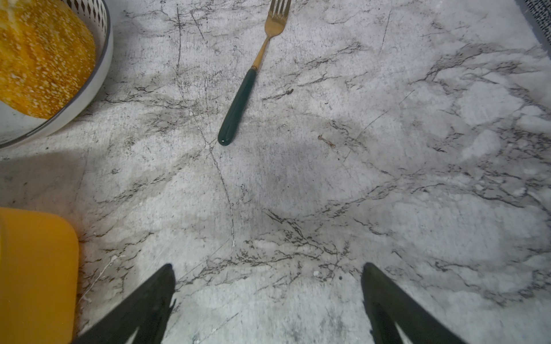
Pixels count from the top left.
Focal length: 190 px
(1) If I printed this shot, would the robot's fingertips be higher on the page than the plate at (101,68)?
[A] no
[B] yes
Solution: [A] no
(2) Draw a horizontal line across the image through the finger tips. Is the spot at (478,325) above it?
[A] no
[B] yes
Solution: [A] no
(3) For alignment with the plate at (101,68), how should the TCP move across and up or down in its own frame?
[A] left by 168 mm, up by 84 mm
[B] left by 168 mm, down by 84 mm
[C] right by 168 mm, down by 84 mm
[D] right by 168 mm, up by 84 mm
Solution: [A] left by 168 mm, up by 84 mm
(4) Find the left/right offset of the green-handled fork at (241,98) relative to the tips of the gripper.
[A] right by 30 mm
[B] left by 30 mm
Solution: [B] left by 30 mm
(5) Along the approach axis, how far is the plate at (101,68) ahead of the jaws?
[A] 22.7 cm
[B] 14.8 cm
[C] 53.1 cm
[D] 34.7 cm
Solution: [B] 14.8 cm
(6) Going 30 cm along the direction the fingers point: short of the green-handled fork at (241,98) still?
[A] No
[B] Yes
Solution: [A] No
